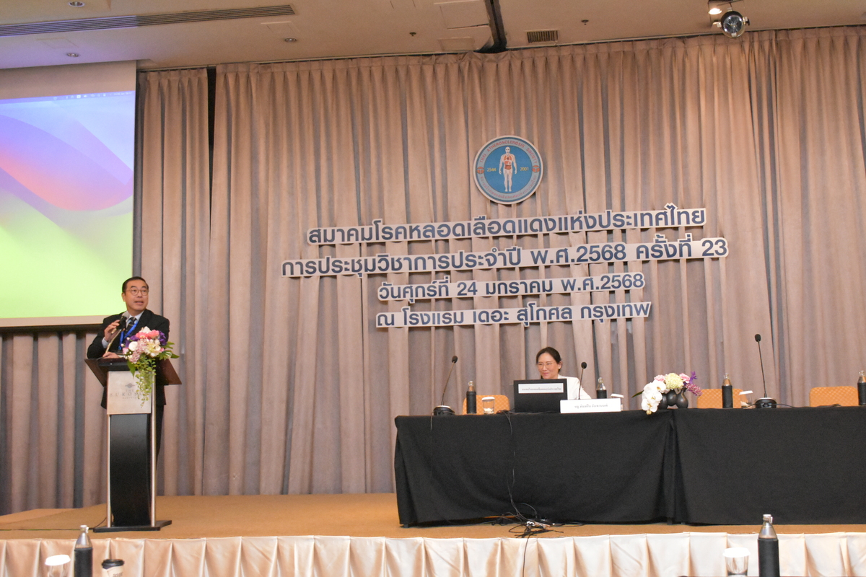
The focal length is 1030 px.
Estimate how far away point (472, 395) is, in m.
7.176
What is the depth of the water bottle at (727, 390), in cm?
698.1
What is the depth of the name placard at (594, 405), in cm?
680.9
